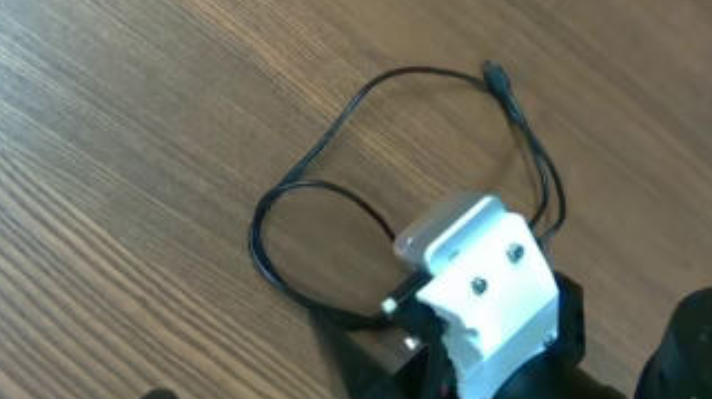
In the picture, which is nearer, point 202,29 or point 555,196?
point 202,29

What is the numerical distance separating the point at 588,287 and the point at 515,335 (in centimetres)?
18.8

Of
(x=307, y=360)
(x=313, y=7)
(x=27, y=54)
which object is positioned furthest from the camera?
(x=313, y=7)

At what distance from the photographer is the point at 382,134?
41.7 centimetres

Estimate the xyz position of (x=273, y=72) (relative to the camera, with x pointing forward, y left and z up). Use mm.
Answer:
(396, 46, 71)

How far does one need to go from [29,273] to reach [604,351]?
335 mm

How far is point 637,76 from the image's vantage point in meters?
0.50

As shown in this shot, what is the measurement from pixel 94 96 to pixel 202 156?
0.06 m

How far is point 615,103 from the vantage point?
48.7 cm

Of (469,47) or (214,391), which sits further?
(469,47)

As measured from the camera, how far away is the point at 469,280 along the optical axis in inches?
10.65

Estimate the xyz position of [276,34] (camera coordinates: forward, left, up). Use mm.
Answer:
(400, 45, 93)

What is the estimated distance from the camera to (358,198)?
405 millimetres

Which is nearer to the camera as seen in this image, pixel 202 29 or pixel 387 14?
pixel 202 29

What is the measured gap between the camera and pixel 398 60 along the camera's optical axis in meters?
0.43

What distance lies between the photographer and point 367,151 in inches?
16.22

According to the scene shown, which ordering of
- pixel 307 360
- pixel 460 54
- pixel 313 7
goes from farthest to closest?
pixel 460 54, pixel 313 7, pixel 307 360

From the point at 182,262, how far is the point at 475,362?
160 millimetres

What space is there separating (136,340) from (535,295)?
0.19m

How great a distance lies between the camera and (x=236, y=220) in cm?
37.7

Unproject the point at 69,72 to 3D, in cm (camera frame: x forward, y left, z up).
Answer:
(35.3, 14.6, 6.5)

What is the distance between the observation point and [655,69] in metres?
0.50
